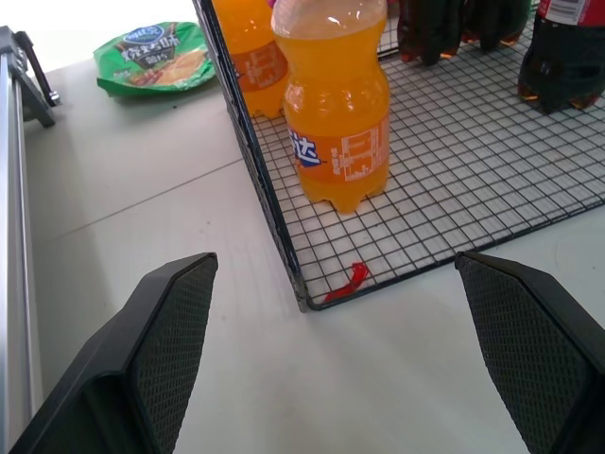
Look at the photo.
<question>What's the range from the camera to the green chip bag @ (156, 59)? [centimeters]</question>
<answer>43.0</answer>
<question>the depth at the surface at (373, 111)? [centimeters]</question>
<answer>20.5</answer>
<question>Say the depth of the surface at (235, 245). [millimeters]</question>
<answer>252</answer>
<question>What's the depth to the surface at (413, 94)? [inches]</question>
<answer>13.5</answer>
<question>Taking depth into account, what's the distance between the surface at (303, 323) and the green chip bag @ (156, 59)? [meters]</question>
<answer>0.375</answer>
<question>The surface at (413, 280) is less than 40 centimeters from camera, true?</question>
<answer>Yes.</answer>
